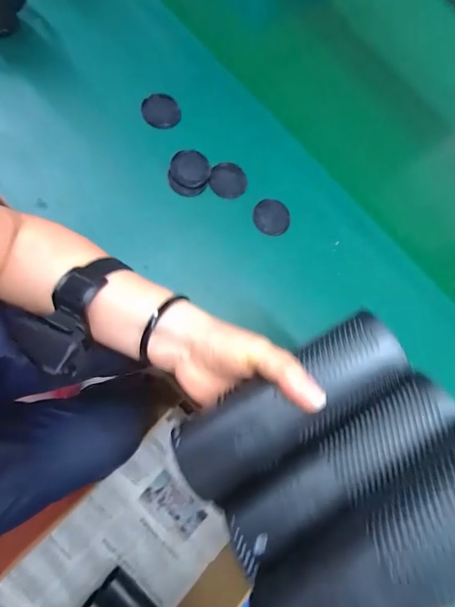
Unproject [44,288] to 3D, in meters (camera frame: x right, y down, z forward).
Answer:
(-0.150, -0.016, 0.298)

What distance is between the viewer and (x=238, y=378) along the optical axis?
0.852 ft

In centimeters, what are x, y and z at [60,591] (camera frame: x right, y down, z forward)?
(-37.1, 64.0, 88.5)

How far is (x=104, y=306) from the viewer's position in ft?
0.94

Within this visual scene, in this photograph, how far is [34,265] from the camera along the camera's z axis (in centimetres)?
29.5

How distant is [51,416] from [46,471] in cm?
7.5

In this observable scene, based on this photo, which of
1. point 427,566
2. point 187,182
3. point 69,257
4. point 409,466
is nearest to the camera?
point 427,566

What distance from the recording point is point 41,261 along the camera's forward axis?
29.6cm

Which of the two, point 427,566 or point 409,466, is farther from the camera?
point 409,466

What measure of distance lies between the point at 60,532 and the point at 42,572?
4.03 inches

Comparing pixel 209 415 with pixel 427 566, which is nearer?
pixel 427 566

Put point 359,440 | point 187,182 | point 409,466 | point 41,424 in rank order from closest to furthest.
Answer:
point 409,466 → point 359,440 → point 187,182 → point 41,424

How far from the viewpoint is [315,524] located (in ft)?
0.70

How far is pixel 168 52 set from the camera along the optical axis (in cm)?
43.6

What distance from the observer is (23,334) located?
11.33 inches

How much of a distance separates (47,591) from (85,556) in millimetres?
98

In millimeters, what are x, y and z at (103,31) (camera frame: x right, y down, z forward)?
(-163, -365, 436)

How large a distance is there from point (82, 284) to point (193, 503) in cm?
80.9

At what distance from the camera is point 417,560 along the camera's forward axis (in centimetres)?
17.1

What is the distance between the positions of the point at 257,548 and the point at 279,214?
13.75 inches

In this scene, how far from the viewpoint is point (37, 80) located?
431mm

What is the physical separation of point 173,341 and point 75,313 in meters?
0.09

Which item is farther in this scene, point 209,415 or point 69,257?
point 69,257
